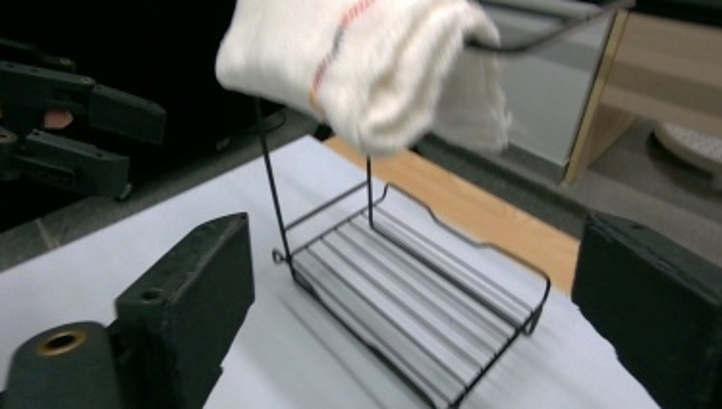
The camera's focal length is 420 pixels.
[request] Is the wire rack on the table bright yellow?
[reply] No, it's black.
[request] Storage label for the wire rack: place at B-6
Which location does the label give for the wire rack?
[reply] B-6
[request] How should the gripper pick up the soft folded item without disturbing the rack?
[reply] Grip the fabric gently and lift it straight up so it doesn't snag on the wire.
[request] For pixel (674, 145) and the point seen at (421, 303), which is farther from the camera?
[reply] Pixel (674, 145).
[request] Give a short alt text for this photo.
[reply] Robot gripper facing a towel on a wire rack
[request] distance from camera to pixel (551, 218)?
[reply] About 135.8cm.
